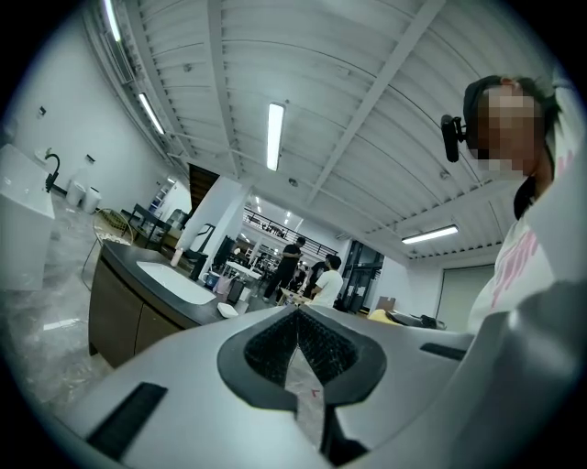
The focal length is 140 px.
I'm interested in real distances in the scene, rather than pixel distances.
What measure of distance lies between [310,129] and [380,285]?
5.060 m

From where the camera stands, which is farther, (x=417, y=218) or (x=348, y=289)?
(x=348, y=289)

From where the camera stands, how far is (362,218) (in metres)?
3.023

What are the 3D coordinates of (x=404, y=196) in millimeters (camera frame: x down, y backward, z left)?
(-663, -1878, -1821)

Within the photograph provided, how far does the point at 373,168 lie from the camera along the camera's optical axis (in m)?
1.736

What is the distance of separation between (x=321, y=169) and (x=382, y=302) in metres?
4.289

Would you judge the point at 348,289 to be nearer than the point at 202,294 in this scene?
No

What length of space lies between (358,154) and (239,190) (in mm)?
2626

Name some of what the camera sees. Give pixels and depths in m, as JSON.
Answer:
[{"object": "soap dish", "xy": [227, 310], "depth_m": 0.530}]

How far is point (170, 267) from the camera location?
691 millimetres

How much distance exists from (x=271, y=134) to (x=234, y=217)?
6.892 feet

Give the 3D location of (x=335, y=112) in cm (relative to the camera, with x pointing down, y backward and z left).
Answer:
(-145.8, -125.8, -47.8)

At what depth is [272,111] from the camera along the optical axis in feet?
4.112

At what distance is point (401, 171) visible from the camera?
5.059 feet

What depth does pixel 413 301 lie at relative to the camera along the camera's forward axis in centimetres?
288.6

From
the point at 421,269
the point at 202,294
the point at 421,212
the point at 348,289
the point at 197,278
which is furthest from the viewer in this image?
the point at 348,289

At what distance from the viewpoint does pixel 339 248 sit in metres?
5.000

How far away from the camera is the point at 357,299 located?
17.525 feet
